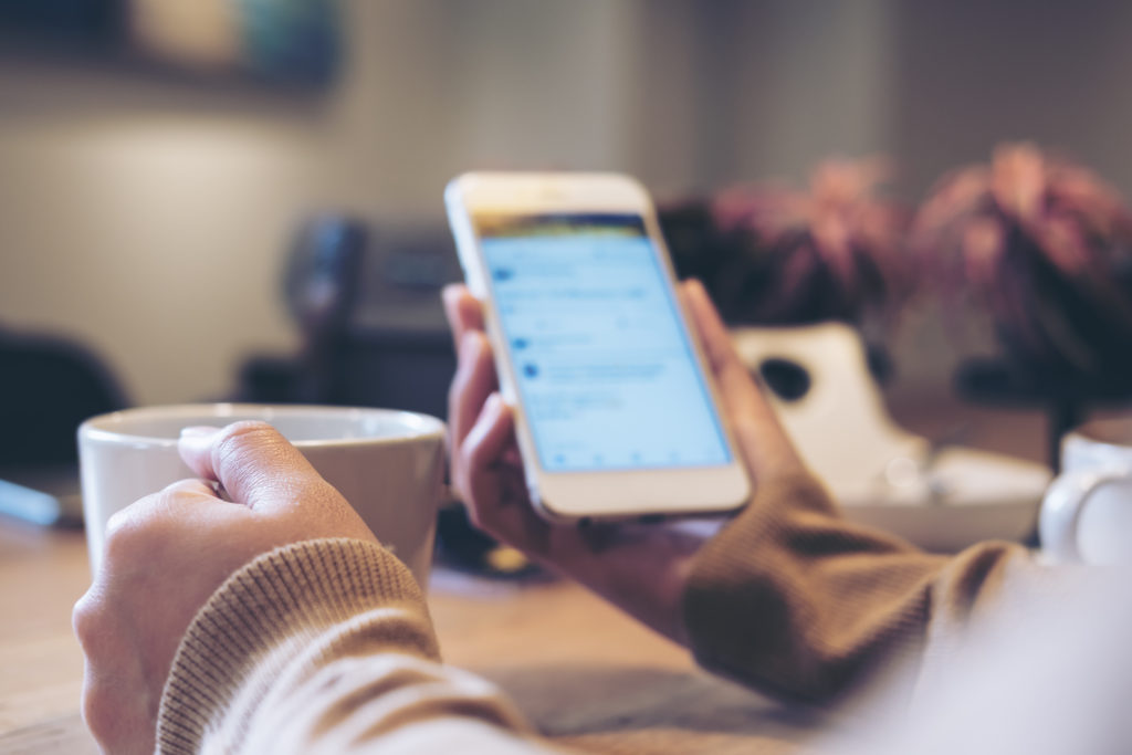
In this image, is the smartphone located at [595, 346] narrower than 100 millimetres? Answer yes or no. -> yes
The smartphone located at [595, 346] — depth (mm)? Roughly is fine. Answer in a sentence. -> It's about 550 millimetres away.
